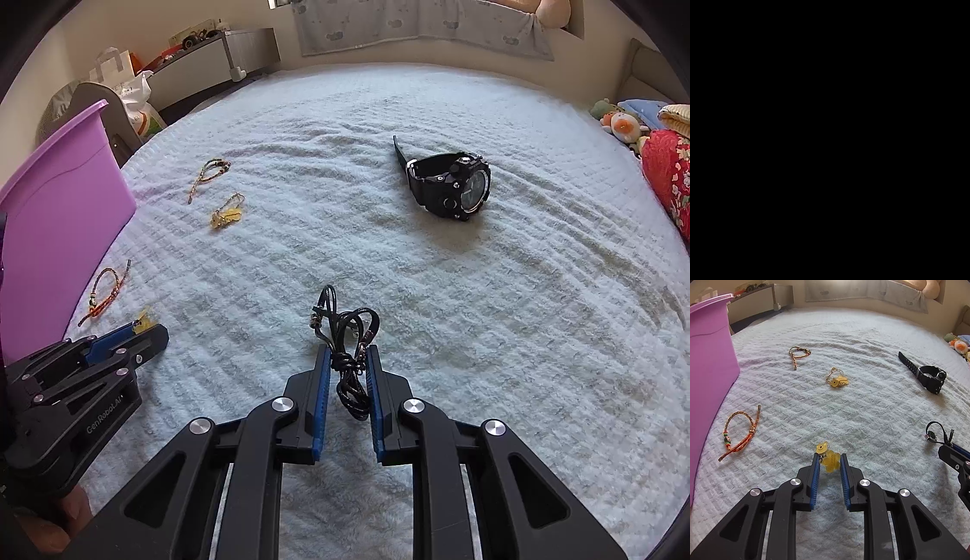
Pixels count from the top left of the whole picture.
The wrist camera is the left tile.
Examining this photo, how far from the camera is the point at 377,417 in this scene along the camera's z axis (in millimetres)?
74

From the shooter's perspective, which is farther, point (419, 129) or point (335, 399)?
point (419, 129)

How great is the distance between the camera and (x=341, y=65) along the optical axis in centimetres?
77.3

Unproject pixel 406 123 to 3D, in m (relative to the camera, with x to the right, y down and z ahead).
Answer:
(0.088, -0.250, 0.322)

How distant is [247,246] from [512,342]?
7.90 inches

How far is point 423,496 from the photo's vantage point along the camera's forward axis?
0.04m

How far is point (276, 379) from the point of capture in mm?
137

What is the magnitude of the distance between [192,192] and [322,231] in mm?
199

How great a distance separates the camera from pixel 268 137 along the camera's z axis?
340mm

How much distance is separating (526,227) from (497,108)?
416mm

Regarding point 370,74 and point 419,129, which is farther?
point 370,74

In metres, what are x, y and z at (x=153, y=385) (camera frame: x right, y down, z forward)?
(-0.133, 0.063, 0.139)

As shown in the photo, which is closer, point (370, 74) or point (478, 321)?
point (478, 321)

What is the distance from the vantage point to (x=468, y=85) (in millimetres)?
507

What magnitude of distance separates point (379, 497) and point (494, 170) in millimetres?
304

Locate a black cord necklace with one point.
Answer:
[347, 341]

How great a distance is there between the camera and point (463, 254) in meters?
0.17

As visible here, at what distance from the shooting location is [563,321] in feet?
0.44
